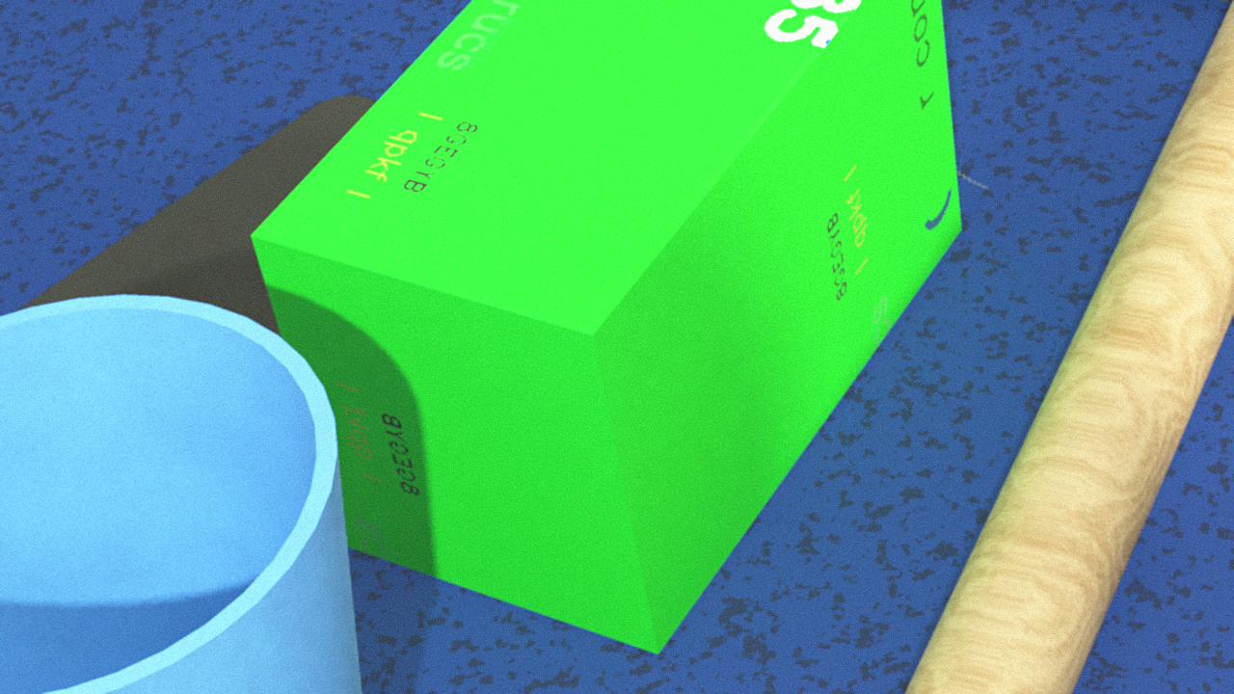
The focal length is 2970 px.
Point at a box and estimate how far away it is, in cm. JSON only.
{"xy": [611, 282], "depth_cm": 47.7}
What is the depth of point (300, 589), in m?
0.42
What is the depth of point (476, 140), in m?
0.51
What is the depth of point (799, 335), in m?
0.54
